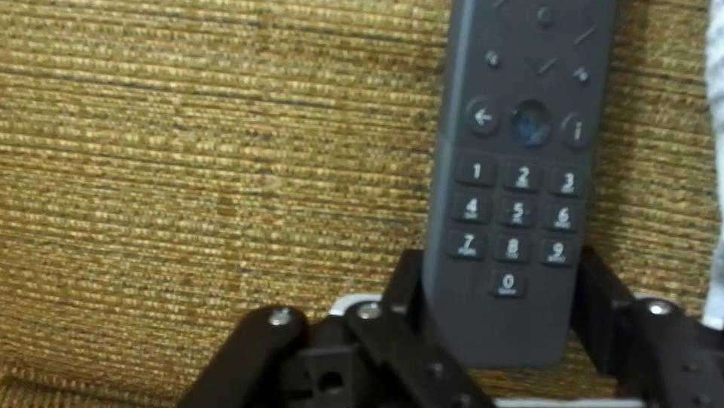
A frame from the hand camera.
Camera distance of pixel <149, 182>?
About 173 millimetres from the camera.

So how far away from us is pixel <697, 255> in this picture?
It's roughly 161 millimetres from the lens.

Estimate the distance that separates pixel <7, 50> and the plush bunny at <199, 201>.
The camera can't see the plush bunny from here.

